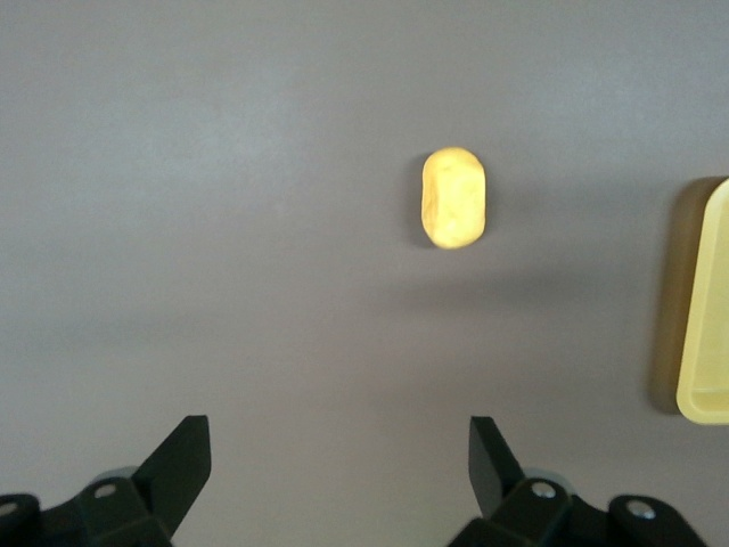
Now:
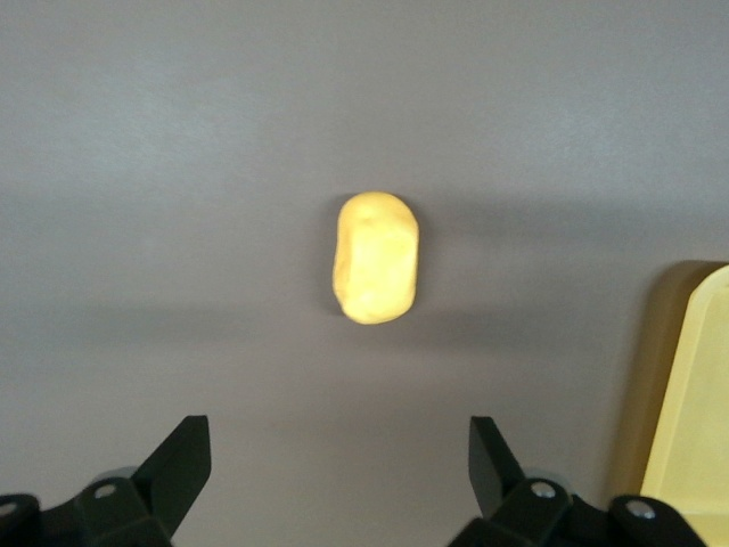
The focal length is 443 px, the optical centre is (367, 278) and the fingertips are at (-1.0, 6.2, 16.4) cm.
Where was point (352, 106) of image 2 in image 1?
[424, 85]
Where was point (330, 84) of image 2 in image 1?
[406, 71]
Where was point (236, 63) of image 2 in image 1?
[335, 64]
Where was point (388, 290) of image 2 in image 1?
[467, 218]
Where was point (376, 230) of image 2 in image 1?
[454, 174]
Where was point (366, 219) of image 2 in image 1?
[445, 167]
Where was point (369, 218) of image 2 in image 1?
[448, 166]
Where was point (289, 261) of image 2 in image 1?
[385, 210]
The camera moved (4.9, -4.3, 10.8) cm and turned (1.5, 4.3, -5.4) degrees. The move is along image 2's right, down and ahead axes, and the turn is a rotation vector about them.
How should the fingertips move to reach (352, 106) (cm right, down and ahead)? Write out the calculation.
Match in image 1: (424, 85)
Lens distortion: small
With the camera's turn undone = (424, 85) rotated by (-1.5, -4.3, 5.4) degrees = (407, 105)
Parallax in x = 407 - 352 = 55 px
Pixels from centre = 407 - 367 = 40 px
Depth = (focal length · move right - pixels from centre · move ahead) / parallax = (443 · 4.9 - 40 · 10.8) / 55 = (2170.7 - 432) / 55 = 1738.7 / 55 = 31.6 cm
Right of the camera = (x - centre x) · depth / focal length = (352 - 367) · 31.6 / 443 = -1.1 cm
Down from the camera = (y - centre y) · depth / focal length = (106 - 278) · 31.6 / 443 = -12.3 cm
Offset = (right, down, depth) - fingertips = (-1.1, -12.3, 31.6) - (-1.0, 6.2, 16.4) = (-0.1, -18.5, 15.2) cm
Would the fingertips close on that exact spot? no
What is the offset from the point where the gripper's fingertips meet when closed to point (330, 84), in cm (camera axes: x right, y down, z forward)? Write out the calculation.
Match in image 1: (406, 71)
Lens distortion: small
With the camera's turn undone = (406, 71) rotated by (-1.5, -4.3, 5.4) degrees = (391, 89)
Parallax in x = 391 - 330 = 61 px
Pixels from centre = 391 - 367 = 24 px
Depth = (focal length · move right - pixels from centre · move ahead) / parallax = (443 · 4.9 - 24 · 10.8) / 61 = (2170.7 - 259.2) / 61 = 1911.5 / 61 = 31.3 cm
Right of the camera = (x - centre x) · depth / focal length = (330 - 367) · 31.3 / 443 = -2.6 cm
Down from the camera = (y - centre y) · depth / focal length = (84 - 278) · 31.3 / 443 = -13.7 cm
Offset = (right, down, depth) - fingertips = (-2.6, -13.7, 31.3) - (-1.0, 6.2, 16.4) = (-1.6, -19.9, 14.9) cm
Would the fingertips close on that exact spot? no
